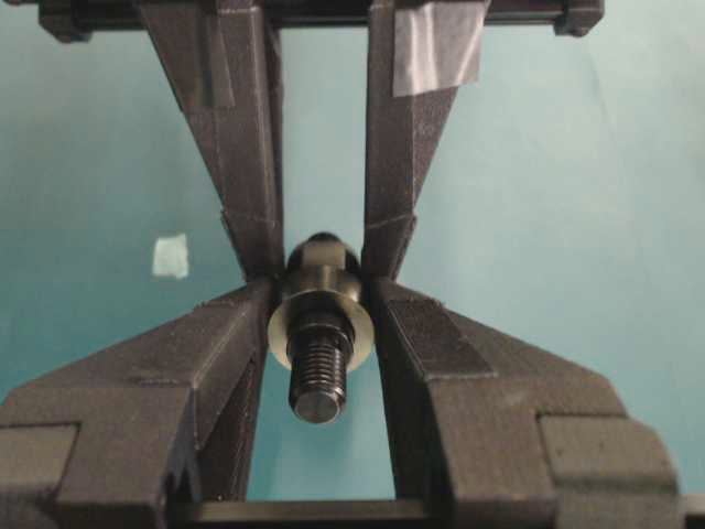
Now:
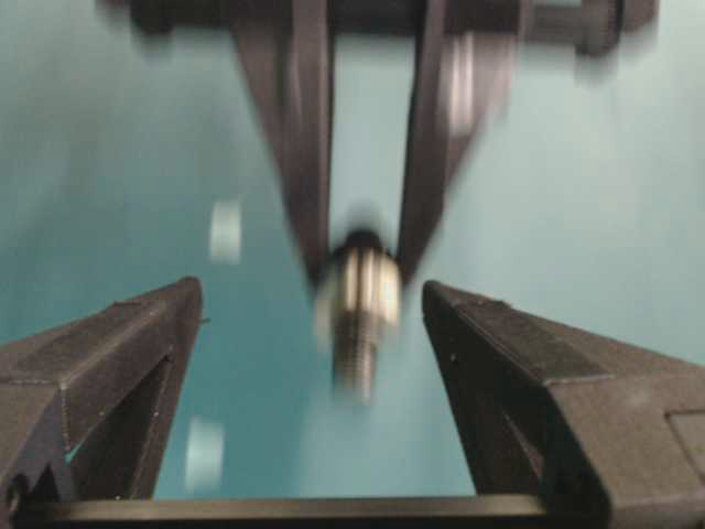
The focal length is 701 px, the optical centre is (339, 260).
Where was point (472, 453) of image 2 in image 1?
on the gripper
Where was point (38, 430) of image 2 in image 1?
on the gripper
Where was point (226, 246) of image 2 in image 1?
[174, 262]
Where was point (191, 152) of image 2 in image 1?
[133, 163]
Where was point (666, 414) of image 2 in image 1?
on the gripper
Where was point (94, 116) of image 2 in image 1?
[24, 129]
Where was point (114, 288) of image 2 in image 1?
[44, 317]
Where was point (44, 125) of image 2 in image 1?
out of view
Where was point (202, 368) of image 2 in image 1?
hidden
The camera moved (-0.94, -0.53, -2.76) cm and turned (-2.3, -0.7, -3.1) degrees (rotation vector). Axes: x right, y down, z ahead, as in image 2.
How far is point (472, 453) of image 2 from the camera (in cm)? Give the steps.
Match in image 1: it moves with the camera, so can't triangulate
Depth by eye ≈ 13.3 cm
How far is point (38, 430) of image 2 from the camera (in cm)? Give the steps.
Match in image 1: it moves with the camera, so can't triangulate
Depth by eye ≈ 7.7 cm
